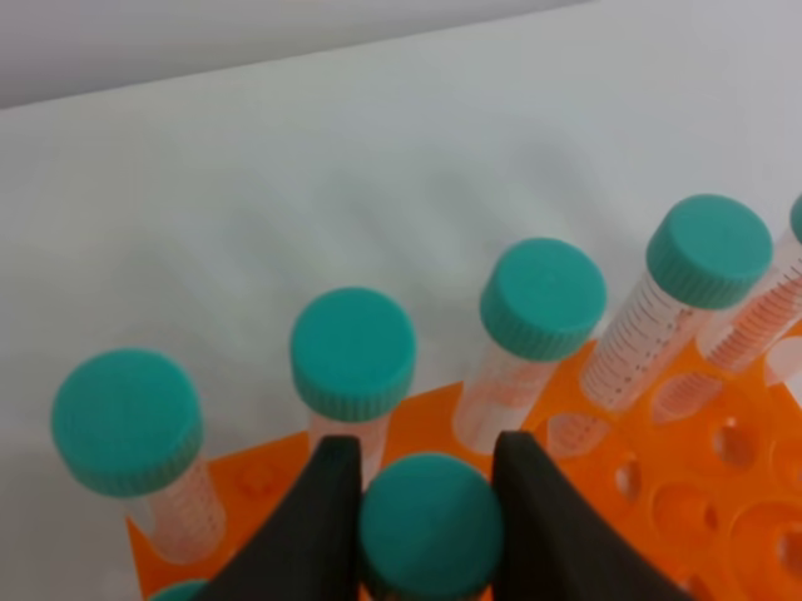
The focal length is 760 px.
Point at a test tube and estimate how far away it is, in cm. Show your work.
Pixel: (429, 532)
Opposite edges: (360, 527), (501, 527)
Apparent size = 501 − 360 = 141 px
Actual size ≈ 1.9 cm
Distance = focal length × actual size ÷ apparent size = 760 × 1.9 ÷ 141 = 10.2 cm
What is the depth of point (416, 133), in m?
0.33
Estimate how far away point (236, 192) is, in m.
0.30
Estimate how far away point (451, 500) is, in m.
0.10
